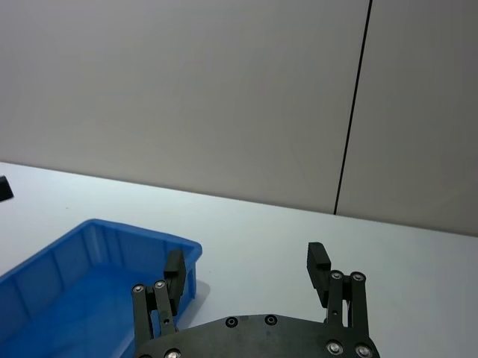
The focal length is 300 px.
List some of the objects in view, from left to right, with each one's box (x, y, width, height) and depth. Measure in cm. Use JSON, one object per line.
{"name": "blue plastic bin", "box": [0, 219, 202, 139], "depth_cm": 36.8}
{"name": "black object", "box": [133, 242, 246, 116], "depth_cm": 8.5}

